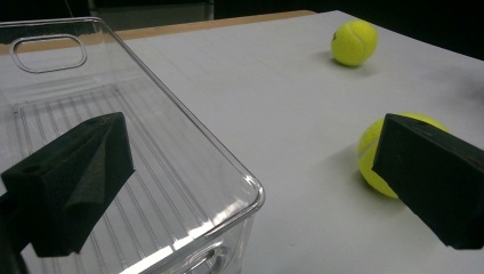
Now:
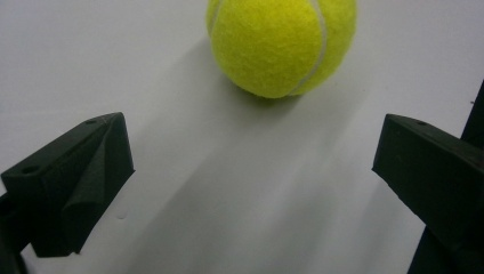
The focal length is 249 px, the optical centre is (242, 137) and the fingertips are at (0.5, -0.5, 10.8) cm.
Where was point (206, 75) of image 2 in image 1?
[341, 172]
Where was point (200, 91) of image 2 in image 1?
[338, 181]
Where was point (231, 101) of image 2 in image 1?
[359, 193]
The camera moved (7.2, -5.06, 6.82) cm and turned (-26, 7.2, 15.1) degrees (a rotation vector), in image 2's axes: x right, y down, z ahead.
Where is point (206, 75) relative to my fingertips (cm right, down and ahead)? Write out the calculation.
In image 1: (341, 172)
Lens distortion: small
Corrected for the turn = (341, 172) rotated by (26, -7.2, -15.1) degrees = (302, 34)
Parallax in x = 302 - 206 = 96 px
Pixels from centre = 302 - 242 = 60 px
Depth = (focal length × move right - pixels from centre × move ahead) / parallax = (249 × 7.2 - 60 × 6.82) / 96 = (1792.8 - 409.2) / 96 = 1383.6 / 96 = 14.4 cm
Right of the camera = (x - centre x) × depth / focal length = (206 - 242) × 14.4 / 249 = -2.1 cm
Down from the camera = (y - centre y) × depth / focal length = (75 - 137) × 14.4 / 249 = -3.6 cm
Offset = (right, down, depth) - fingertips = (-2.1, -3.6, 14.4) - (0.5, -0.5, 10.8) = (-2.6, -3.1, 3.6) cm
Would closing now pinch that exact spot? no
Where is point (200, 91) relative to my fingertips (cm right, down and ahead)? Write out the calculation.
In image 1: (338, 181)
Lens distortion: small
Corrected for the turn = (338, 181) rotated by (26, -7.2, -15.1) degrees = (300, 44)
Parallax in x = 300 - 200 = 100 px
Pixels from centre = 300 - 242 = 58 px
Depth = (focal length × move right - pixels from centre × move ahead) / parallax = (249 × 7.2 - 58 × 6.82) / 100 = (1792.8 - 395.56) / 100 = 1397.24 / 100 = 14.0 cm
Right of the camera = (x - centre x) × depth / focal length = (200 - 242) × 14.0 / 249 = -2.4 cm
Down from the camera = (y - centre y) × depth / focal length = (91 - 137) × 14.0 / 249 = -2.6 cm
Offset = (right, down, depth) - fingertips = (-2.4, -2.6, 14.0) - (0.5, -0.5, 10.8) = (-2.9, -2.1, 3.2) cm
Would closing now pinch that exact spot? no
